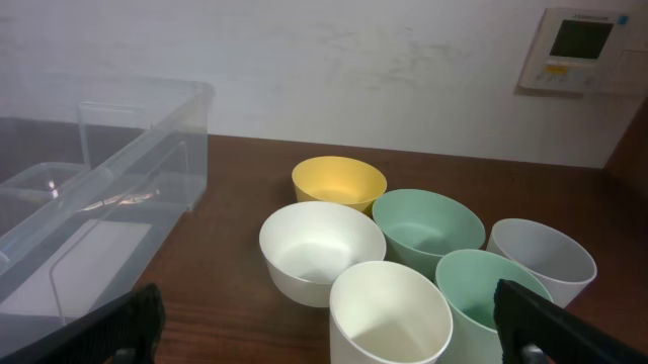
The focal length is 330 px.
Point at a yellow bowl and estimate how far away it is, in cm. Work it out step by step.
Pixel: (338, 180)
Endpoints: (293, 174), (384, 190)
Apparent span = sqrt((384 - 293)^2 + (190 - 174)^2) = 92 px
Actual span: about 12.0 cm
Distance = focal length * actual span / apparent span = 330 * 12.0 / 92 = 43.0 cm
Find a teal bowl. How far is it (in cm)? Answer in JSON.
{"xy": [430, 226], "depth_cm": 40.6}
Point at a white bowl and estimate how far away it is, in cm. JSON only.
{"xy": [320, 237], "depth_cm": 36.5}
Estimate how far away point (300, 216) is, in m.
0.35
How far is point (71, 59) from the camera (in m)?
0.56
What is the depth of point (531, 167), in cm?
60.6
